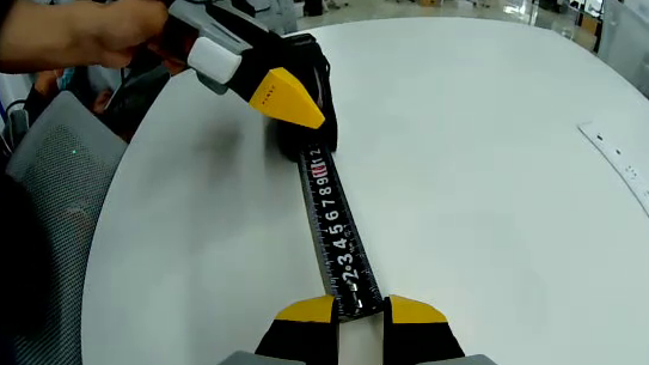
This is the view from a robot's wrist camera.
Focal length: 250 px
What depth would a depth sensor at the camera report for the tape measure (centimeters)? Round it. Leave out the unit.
12
